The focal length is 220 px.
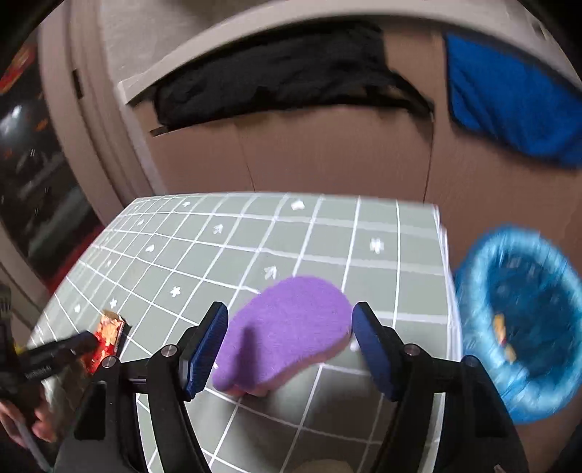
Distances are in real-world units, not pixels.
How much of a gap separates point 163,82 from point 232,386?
73.5cm

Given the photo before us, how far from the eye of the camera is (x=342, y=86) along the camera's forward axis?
31.6 centimetres

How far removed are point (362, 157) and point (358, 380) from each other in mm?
394

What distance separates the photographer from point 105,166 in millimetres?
593

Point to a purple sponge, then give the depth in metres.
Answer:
(284, 331), 0.138 metres

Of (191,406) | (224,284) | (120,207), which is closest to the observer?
(191,406)

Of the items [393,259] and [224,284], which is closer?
[393,259]

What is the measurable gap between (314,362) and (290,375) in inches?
0.73

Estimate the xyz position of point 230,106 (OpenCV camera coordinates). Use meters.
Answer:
(-0.135, -0.319, 0.427)

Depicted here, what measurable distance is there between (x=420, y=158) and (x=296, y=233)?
29.5cm

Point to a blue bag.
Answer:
(520,320)

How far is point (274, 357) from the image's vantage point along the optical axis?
0.413 ft

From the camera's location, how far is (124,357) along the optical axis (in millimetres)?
162

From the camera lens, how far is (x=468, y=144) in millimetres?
266

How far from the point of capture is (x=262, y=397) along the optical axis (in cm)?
13.2

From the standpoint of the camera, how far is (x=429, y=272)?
17.3cm

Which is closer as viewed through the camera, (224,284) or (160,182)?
(224,284)

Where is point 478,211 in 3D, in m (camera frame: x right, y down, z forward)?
(0.384, -0.072, 0.330)

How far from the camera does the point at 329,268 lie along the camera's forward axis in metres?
0.202
